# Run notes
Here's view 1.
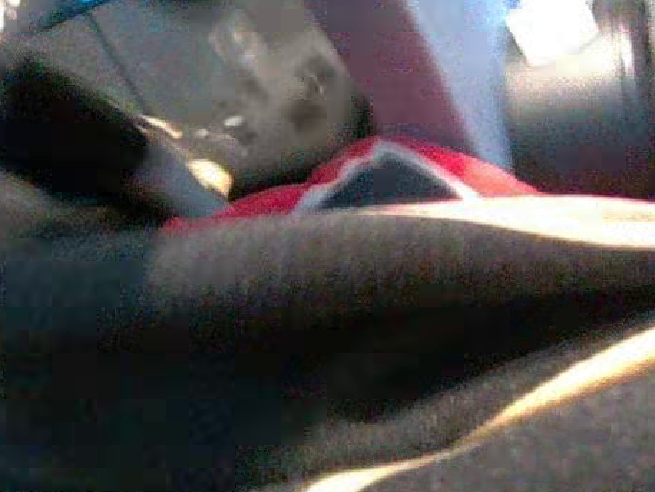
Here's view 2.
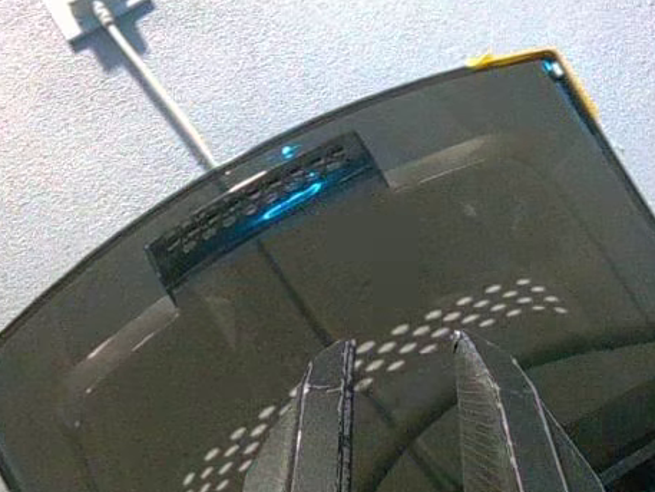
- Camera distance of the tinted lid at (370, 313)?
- The depth is 0.353 m.
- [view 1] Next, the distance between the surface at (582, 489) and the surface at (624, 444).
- Best guess: 0.007 m.
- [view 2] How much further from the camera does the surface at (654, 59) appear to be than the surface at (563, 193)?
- Roughly 0.244 m farther from the camera.
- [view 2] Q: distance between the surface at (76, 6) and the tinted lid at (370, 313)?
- About 0.446 m apart.
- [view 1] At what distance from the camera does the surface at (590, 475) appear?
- It's roughly 0.059 m from the lens.
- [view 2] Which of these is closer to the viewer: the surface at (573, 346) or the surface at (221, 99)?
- The surface at (573, 346), it seems.
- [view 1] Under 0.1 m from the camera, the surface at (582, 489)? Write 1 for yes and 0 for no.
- 1
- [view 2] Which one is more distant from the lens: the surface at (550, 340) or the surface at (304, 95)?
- The surface at (304, 95), it's more distant.
